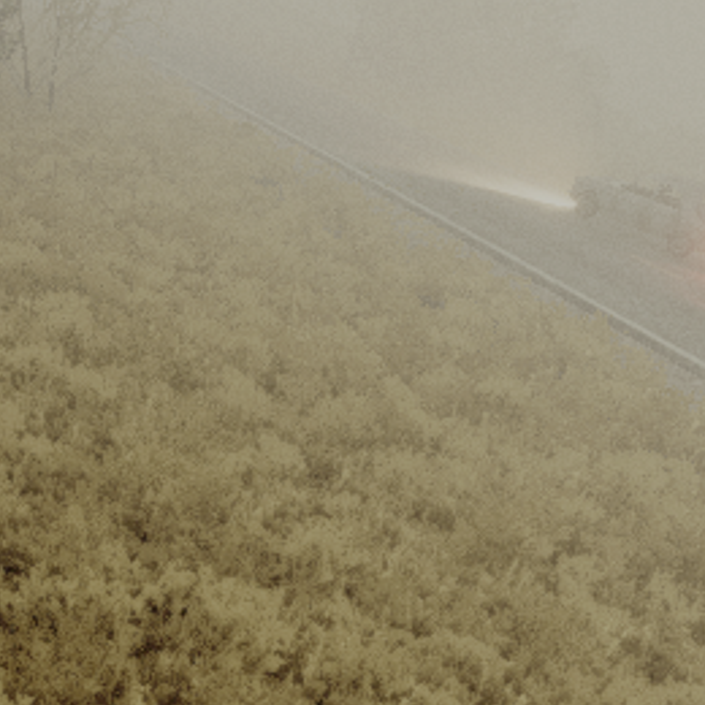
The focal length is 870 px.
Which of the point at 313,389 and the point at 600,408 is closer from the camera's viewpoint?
the point at 313,389

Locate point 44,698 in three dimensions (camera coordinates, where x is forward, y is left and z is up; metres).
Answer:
(4.72, 1.83, -2.06)

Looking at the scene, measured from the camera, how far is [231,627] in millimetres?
5757

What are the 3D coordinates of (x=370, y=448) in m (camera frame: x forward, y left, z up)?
(8.78, -0.14, -0.98)

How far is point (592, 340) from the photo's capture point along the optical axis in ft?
43.0

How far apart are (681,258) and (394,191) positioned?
6.58m

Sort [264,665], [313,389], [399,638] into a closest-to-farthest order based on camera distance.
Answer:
1. [264,665]
2. [399,638]
3. [313,389]

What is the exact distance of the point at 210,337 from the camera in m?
10.0

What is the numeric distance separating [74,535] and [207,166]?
46.3 feet

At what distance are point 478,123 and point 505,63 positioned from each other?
4349 millimetres

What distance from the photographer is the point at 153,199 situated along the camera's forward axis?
50.2ft

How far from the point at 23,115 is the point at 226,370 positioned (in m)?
12.5

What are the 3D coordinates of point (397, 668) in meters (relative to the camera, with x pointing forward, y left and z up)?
(5.57, -0.30, -2.06)

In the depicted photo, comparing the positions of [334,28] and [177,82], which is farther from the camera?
[334,28]

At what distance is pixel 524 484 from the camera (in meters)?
9.42

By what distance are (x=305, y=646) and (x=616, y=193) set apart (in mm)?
19091

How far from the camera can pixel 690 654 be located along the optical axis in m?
7.27

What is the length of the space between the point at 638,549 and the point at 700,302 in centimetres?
1088

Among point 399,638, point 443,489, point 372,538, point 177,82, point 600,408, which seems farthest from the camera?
point 177,82

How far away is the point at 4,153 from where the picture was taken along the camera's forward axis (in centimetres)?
1588

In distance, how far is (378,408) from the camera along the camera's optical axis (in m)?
9.36

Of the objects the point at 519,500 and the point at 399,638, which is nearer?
the point at 399,638
